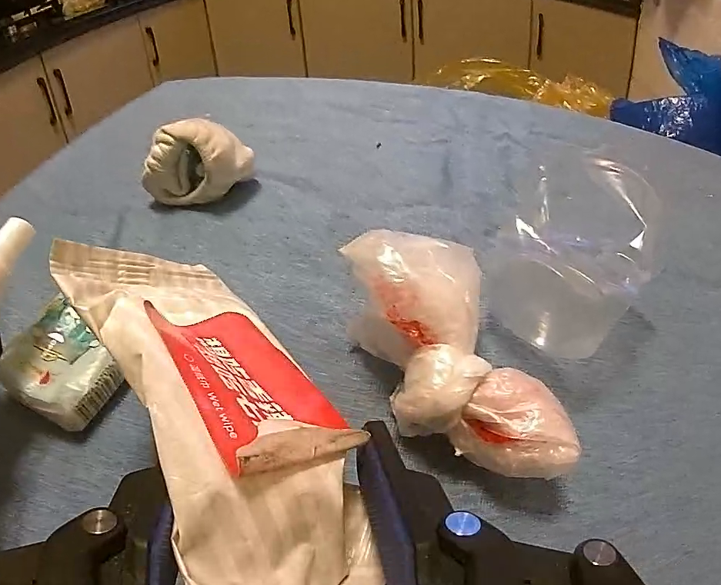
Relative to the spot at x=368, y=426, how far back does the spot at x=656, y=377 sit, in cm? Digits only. 7.0
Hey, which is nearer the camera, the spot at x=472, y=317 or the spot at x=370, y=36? spot at x=472, y=317
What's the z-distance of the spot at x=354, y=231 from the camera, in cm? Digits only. 25.7
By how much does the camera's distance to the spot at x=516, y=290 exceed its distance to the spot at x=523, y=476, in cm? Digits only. 6.0
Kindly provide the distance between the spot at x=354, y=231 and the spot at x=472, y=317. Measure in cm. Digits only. 11.5
